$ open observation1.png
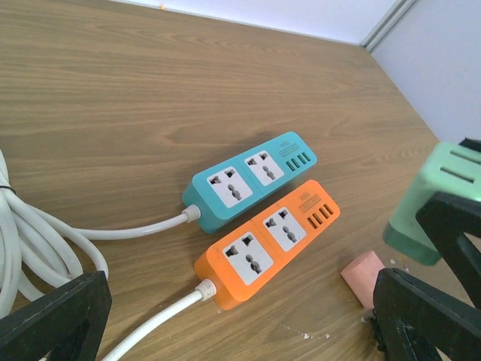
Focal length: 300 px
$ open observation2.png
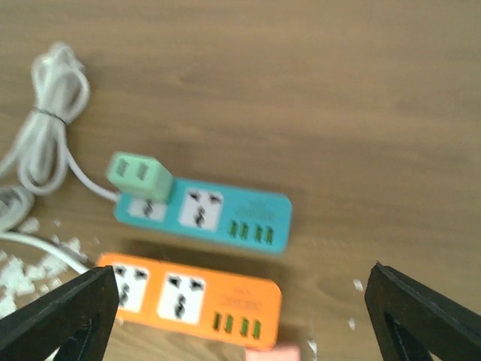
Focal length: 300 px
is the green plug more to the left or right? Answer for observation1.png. Right
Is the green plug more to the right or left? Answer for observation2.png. Left
